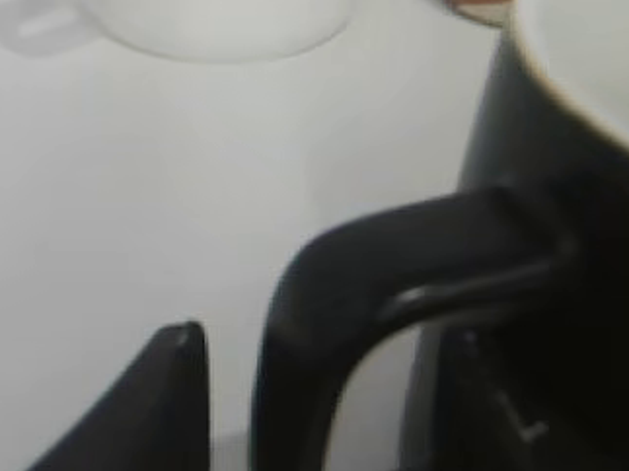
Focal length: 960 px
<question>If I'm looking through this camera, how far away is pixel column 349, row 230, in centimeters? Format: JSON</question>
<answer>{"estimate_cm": 11.1}</answer>
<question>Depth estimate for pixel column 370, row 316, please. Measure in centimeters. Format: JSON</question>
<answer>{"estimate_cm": 10.1}</answer>
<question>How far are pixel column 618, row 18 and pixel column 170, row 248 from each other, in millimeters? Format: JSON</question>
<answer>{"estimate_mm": 109}</answer>
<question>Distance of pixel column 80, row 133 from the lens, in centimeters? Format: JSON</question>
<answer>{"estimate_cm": 24.4}</answer>
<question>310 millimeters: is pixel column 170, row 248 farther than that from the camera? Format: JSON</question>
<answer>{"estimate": false}</answer>
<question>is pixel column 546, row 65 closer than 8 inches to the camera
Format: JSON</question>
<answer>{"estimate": true}</answer>
